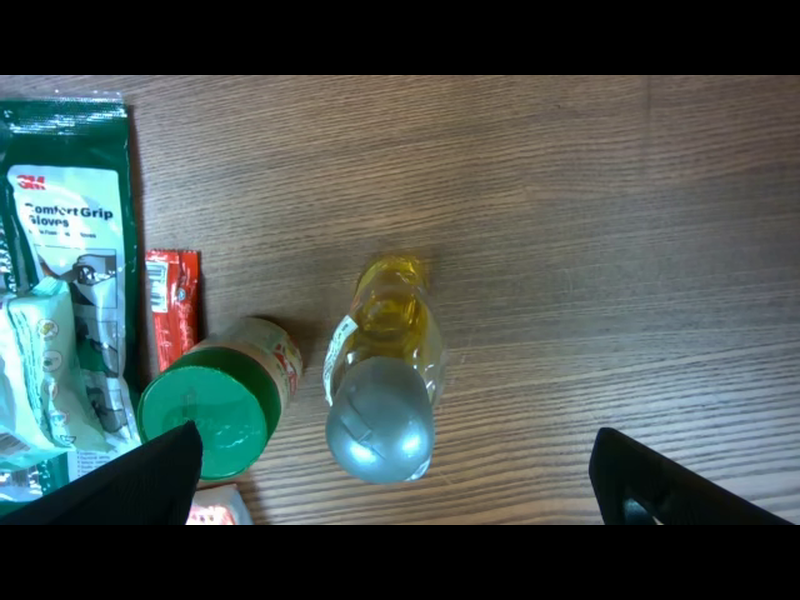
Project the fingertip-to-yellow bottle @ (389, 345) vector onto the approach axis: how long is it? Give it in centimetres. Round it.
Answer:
Close to 5 centimeters.
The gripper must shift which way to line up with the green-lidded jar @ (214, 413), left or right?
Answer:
Left.
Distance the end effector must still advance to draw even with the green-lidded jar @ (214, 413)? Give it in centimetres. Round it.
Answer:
9 centimeters ahead.
